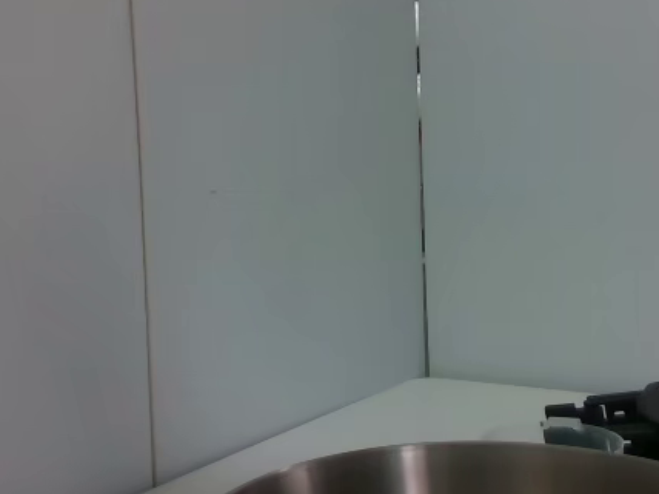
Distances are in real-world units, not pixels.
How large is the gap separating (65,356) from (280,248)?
0.237m

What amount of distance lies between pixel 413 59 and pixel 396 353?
12.02 inches

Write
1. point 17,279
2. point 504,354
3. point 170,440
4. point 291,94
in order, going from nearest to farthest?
point 17,279 → point 170,440 → point 291,94 → point 504,354

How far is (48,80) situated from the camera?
1.939ft

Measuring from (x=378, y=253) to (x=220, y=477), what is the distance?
318 mm

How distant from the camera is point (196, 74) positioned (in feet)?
2.306

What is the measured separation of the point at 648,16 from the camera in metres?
0.836

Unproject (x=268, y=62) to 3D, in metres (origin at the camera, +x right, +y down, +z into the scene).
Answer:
(-0.050, -0.153, 0.776)

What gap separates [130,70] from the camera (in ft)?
2.125

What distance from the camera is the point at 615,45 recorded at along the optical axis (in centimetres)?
85.7

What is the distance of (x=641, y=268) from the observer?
0.856m

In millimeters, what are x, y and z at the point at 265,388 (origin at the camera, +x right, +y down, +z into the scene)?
(-52, 116, 769)

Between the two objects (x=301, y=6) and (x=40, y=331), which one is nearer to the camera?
(x=40, y=331)

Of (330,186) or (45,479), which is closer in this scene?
(45,479)

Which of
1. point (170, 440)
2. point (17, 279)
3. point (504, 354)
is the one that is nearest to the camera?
point (17, 279)

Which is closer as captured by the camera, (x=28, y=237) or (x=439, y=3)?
(x=28, y=237)

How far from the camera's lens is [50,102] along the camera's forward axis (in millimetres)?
592

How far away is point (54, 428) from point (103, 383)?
0.154 feet

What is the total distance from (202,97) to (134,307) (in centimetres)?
17.0

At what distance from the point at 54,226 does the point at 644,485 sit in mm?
383

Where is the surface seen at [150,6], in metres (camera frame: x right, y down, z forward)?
(-0.127, -0.171, 0.665)

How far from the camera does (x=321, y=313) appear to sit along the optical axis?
0.838 m

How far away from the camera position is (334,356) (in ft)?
2.796
